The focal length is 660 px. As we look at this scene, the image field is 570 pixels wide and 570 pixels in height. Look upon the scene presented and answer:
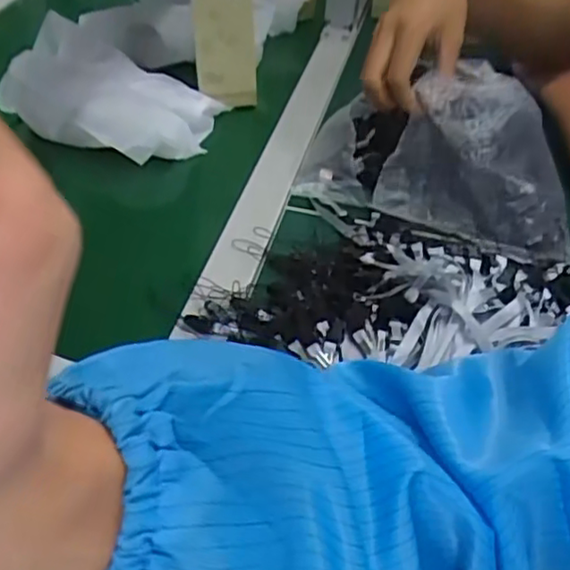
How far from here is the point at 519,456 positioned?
0.235 m

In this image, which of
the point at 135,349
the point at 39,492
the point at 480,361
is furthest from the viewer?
the point at 480,361

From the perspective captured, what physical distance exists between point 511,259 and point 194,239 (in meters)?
0.325

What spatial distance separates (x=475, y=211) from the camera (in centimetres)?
54.8

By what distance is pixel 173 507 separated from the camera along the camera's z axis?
16.1 centimetres

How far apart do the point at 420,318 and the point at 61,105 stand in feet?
1.328

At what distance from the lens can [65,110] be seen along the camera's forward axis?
0.618 m

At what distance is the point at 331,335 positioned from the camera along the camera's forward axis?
41.7 cm

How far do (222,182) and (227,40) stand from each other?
15.2 centimetres

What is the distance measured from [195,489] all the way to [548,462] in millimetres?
131

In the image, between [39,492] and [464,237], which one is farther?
[464,237]

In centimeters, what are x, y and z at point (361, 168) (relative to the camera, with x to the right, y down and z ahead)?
(7.0, -10.6, 59.8)

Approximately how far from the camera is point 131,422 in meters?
0.161

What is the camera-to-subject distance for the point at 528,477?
0.762ft

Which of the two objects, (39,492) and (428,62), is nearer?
(39,492)

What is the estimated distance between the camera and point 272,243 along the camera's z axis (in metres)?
0.532

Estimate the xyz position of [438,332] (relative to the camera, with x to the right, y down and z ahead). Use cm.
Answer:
(9.5, 2.9, 40.6)

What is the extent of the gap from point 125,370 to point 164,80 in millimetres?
541

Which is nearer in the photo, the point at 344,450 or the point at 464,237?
the point at 344,450

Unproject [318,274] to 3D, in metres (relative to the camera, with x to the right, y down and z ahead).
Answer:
(0.025, -0.008, 0.502)

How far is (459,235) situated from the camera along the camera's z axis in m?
0.547

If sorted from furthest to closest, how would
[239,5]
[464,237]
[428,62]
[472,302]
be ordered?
1. [239,5]
2. [428,62]
3. [464,237]
4. [472,302]

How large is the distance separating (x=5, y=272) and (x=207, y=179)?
582 millimetres
